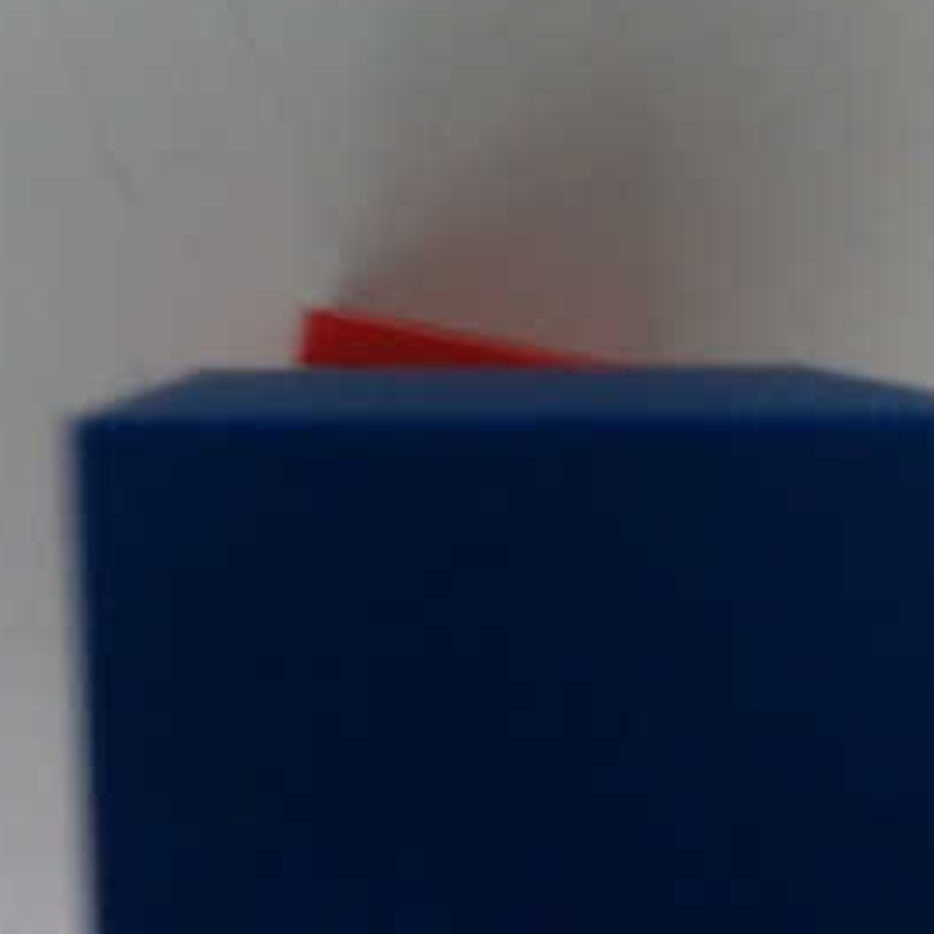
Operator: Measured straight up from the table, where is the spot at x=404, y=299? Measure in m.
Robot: 0.000
